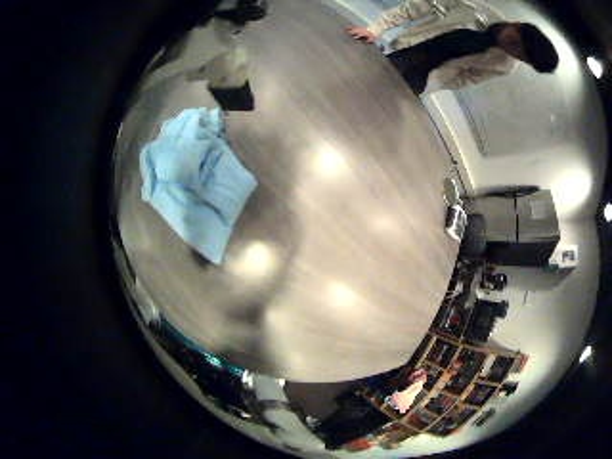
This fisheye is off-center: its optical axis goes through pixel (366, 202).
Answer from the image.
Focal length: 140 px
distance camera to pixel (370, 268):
35.5 centimetres
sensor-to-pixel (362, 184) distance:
36.5 centimetres
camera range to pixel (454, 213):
62.7 centimetres
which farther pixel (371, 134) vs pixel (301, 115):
pixel (371, 134)
